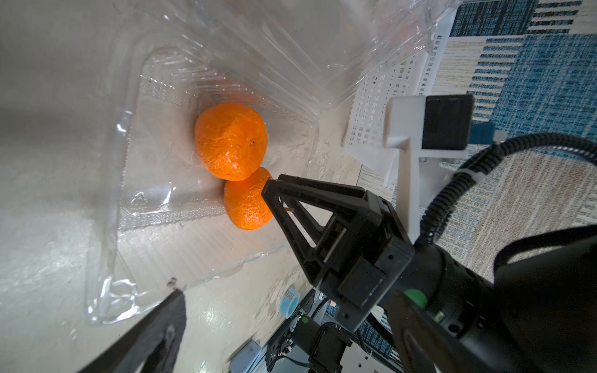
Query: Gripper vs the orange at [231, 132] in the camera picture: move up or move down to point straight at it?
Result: up
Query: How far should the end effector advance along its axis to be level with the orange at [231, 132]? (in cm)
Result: roughly 8 centimetres
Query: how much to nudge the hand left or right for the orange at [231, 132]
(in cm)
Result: 4 centimetres to the left
